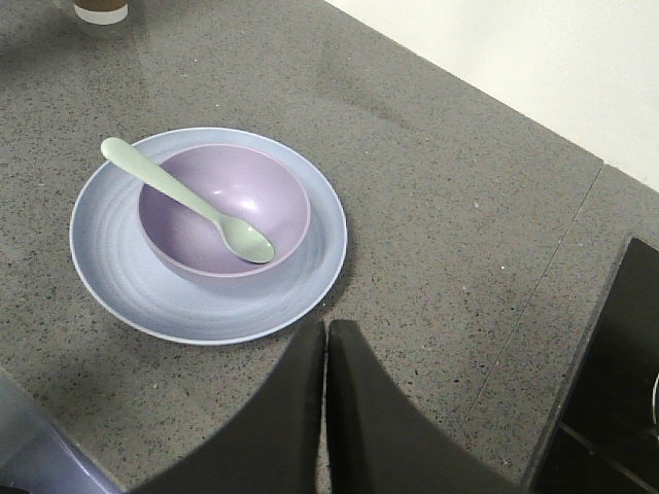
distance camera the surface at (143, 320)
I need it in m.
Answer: 0.362m
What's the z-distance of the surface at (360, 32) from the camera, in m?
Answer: 0.693m
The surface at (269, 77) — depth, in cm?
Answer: 59.2cm
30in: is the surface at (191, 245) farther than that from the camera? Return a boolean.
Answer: false
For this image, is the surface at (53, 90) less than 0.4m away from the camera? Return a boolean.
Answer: false
